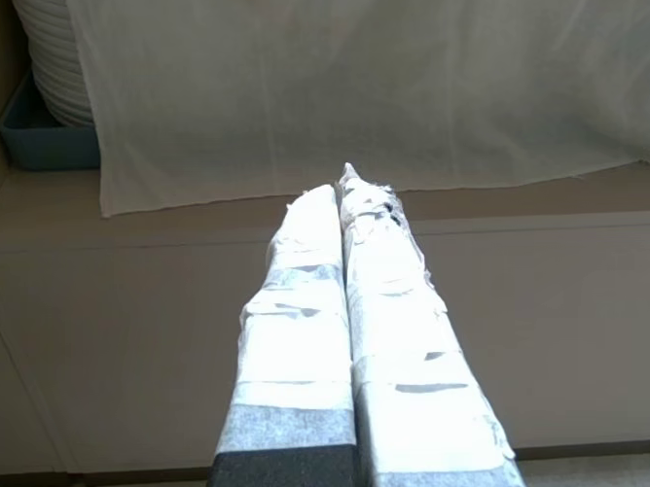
From this vantage point, how far off is pixel <484, 306>?
Options: 109 centimeters | 56 centimeters
56 centimeters

Say the depth of pixel <0, 277>.
Options: 77 centimeters | 122 centimeters | 49 centimeters | 31 centimeters
49 centimeters

How far into the scene is pixel <15, 180>, counting from the camera?
Options: 35 centimeters | 51 centimeters | 76 centimeters
51 centimeters

the depth at pixel <38, 479>?
Options: 103 centimeters | 71 centimeters
71 centimeters

Distance of pixel <616, 201> from the lens?
Options: 219 centimeters | 25 centimeters | 52 centimeters | 106 centimeters
52 centimeters

distance from camera to pixel <538, 115>?
Options: 52 centimeters | 83 centimeters
52 centimeters

